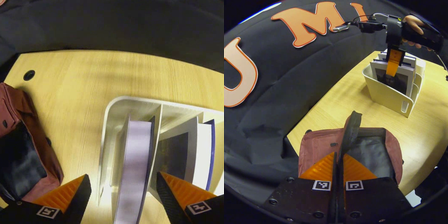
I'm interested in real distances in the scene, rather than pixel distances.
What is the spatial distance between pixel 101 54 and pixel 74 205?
0.46m

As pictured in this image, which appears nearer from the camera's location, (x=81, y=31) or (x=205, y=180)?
(x=205, y=180)

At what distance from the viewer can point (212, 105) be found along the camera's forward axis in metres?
0.36

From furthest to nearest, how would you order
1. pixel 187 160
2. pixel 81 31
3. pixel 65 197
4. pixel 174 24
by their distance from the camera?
1. pixel 81 31
2. pixel 174 24
3. pixel 187 160
4. pixel 65 197

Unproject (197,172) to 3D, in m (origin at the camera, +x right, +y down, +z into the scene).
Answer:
(0.102, 0.081, 0.125)

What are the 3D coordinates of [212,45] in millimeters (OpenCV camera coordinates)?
(284, -226, 271)

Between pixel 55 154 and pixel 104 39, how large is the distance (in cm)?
40.1

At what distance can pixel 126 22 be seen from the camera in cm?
27.4

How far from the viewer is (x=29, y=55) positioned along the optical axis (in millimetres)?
441

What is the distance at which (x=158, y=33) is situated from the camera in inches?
11.62

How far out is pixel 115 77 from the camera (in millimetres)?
395

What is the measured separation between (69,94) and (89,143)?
0.17 meters

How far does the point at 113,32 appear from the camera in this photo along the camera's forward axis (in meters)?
0.33

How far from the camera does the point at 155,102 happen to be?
201mm

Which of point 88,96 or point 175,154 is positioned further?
point 88,96

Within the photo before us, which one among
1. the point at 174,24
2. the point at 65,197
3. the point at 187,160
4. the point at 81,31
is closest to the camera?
the point at 65,197

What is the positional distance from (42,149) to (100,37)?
0.39 m

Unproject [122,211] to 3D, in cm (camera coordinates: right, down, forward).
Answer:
(1.0, 13.4, 12.2)

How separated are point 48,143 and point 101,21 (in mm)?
392

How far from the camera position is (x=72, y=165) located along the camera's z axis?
318mm

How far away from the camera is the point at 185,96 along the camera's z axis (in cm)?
37.4

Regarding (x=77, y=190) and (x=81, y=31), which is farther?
(x=81, y=31)

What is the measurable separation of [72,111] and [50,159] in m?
0.16
